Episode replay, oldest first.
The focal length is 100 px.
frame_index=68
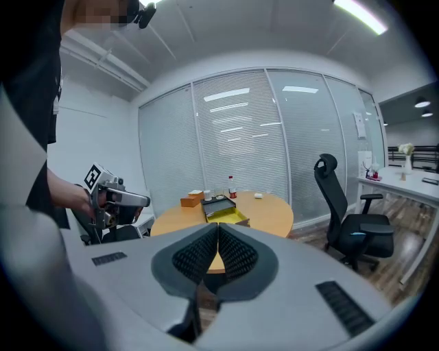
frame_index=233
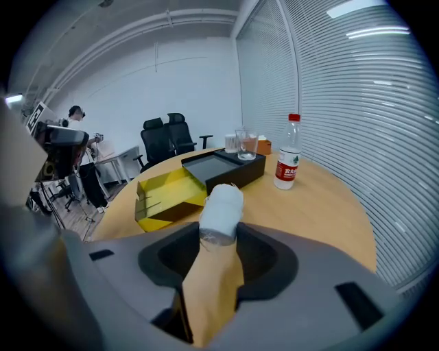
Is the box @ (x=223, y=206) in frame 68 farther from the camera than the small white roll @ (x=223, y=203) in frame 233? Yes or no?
Yes
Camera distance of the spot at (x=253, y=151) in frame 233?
13.2 inches
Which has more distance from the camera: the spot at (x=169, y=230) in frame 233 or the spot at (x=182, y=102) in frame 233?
The spot at (x=182, y=102) in frame 233
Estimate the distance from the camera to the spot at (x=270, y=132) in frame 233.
37.2 inches
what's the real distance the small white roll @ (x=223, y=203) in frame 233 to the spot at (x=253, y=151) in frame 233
10.9 inches
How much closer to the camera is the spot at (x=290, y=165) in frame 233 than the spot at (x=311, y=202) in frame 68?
35.8 inches
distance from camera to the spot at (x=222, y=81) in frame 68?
47.1 inches
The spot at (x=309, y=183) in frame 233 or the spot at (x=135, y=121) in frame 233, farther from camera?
The spot at (x=135, y=121) in frame 233
